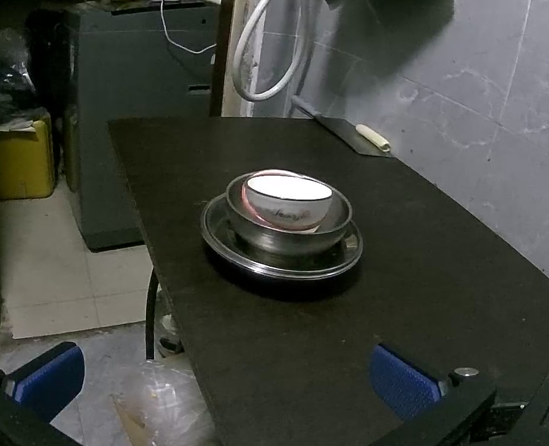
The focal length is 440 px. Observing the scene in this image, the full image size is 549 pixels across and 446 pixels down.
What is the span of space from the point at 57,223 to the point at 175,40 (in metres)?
0.92

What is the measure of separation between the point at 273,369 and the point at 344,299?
4.52 inches

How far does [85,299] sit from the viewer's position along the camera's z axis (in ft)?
4.39

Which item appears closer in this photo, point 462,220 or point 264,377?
point 264,377

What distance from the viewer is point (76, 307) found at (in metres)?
1.30

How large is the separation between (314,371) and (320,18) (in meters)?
0.84

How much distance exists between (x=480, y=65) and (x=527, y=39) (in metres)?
0.09

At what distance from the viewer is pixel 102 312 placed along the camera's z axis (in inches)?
51.44

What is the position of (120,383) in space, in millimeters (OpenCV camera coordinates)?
(-414, 438, 1100)

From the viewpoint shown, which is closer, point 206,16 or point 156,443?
point 156,443

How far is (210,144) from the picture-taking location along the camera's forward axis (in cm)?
67.5

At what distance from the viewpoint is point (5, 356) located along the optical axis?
1.07 metres

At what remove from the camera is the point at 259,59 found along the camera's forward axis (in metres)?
1.03

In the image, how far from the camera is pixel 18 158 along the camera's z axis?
5.393 feet

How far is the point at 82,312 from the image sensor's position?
1.28 meters

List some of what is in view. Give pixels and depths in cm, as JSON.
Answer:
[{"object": "shallow stainless-steel plate", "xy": [282, 255], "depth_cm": 39.5}]

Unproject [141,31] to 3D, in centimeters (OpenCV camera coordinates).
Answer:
(-38.7, -57.8, 119.9)

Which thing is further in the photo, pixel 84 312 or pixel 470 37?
pixel 84 312
